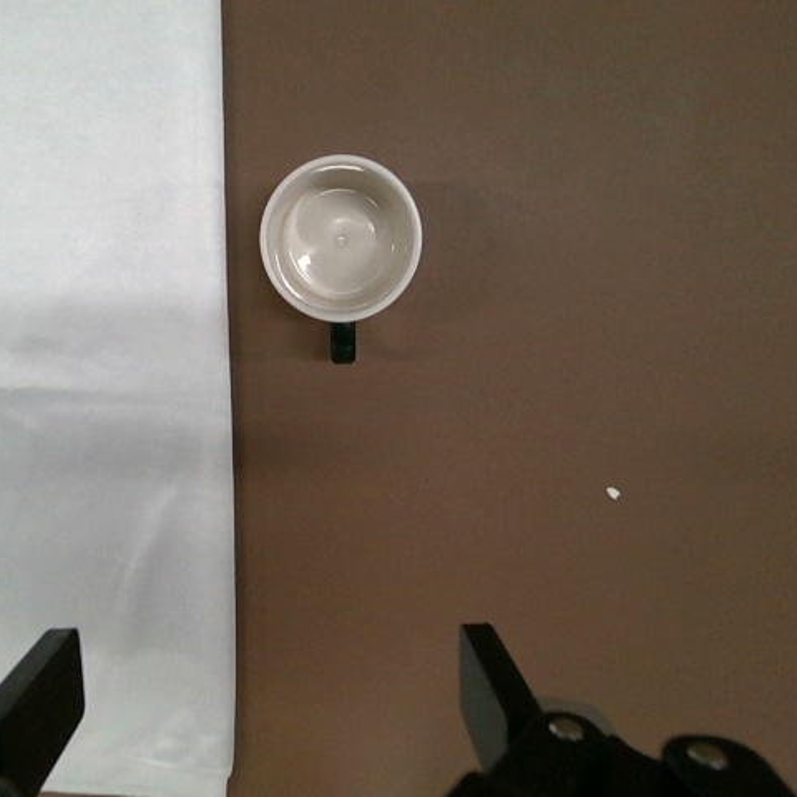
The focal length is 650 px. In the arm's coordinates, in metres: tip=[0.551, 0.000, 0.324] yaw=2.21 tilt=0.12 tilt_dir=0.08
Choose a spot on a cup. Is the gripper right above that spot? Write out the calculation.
Cup: at (341, 223)
Going straight down, the gripper lands at: (324, 385)
Gap right in the picture ≈ 0.012 m
Gap up in the picture ≈ 0.117 m
Picture right, in the arm's axes = (cos(yaw), sin(yaw)) = (cos(2.21), sin(2.21)) = (-0.597, 0.803)
Picture up, in the arm's axes = (-sin(yaw), cos(yaw)) = (-0.803, -0.597)
Move = gap right × picture right + gap up × picture up = 0.012 × (-0.597, 0.803) + 0.117 × (-0.803, -0.597) = (-0.101, -0.060) m
Goal = tip + move = (0.551, 0.000) + (-0.101, -0.060) = (0.450, -0.060) m
Length of the move = √((-0.101)² + (-0.060)²) = 0.117 m
Lined up (within 0.02 m)? 0.117 ≥ 0.02, so no
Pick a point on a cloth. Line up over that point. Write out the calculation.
Cloth: at (5, 464)
Going straight down, the gripper lands at: (324, 385)
Gap right in the picture ≈ -0.255 m
Gap up in the picture ≈ -0.065 m
Picture right, in the arm's axes = (cos(yaw), sin(yaw)) = (cos(2.21), sin(2.21)) = (-0.597, 0.803)
Picture up, in the arm's axes = (-sin(yaw), cos(yaw)) = (-0.803, -0.597)
Move = gap right × picture right + gap up × picture up = -0.255 × (-0.597, 0.803) + (-0.065) × (-0.803, -0.597) = (0.204, -0.166) m
Goal = tip + move = (0.551, 0.000) + (0.204, -0.166) = (0.755, -0.166) m
Length of the move = √(0.204² + (-0.166)²) = 0.263 m
Lined up to begin with (within 0.02 m)? 0.263 ≥ 0.02, so no
